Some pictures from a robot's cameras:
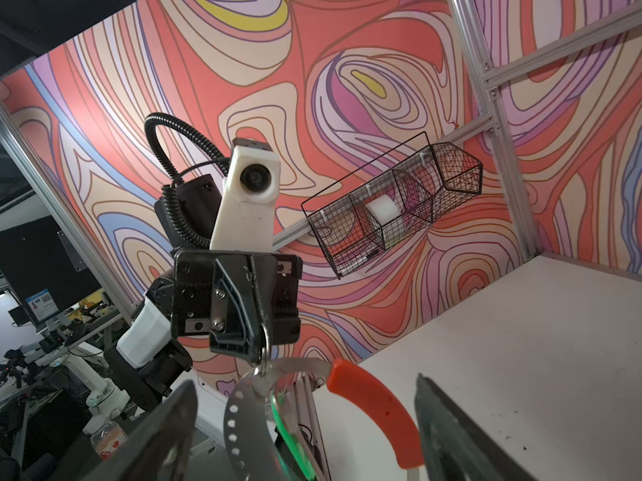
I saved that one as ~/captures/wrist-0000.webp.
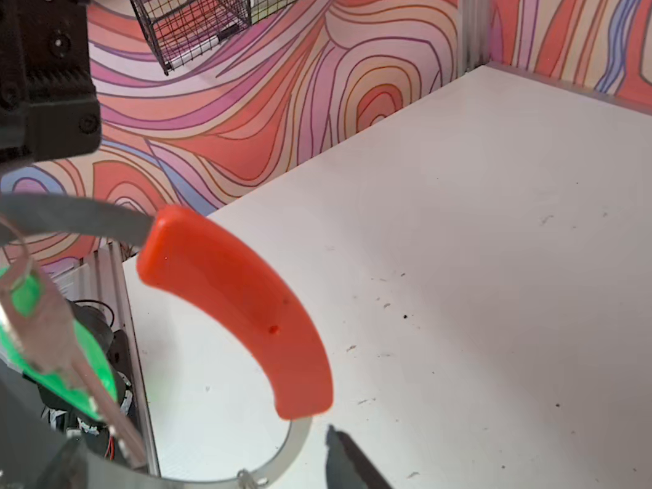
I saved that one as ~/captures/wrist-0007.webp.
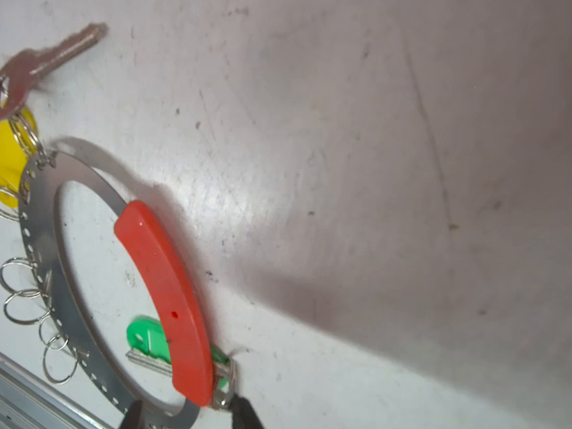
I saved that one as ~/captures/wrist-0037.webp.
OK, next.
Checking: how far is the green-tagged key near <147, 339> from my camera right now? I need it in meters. 0.140
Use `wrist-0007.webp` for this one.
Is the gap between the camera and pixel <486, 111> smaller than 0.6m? no
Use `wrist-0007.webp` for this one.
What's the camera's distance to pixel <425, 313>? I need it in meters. 0.503
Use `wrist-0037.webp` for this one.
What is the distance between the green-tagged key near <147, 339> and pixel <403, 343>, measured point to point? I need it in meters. 0.096
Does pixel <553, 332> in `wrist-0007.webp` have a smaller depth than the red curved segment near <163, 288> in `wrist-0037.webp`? no
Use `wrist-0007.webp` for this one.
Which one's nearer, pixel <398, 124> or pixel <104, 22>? pixel <104, 22>
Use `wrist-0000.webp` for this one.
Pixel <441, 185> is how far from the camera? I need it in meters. 0.741
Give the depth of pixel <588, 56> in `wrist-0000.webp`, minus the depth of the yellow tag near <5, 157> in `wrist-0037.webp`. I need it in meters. 0.417
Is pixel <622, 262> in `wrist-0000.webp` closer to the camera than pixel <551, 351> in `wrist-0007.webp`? no
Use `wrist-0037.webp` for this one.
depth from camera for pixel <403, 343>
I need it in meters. 0.116
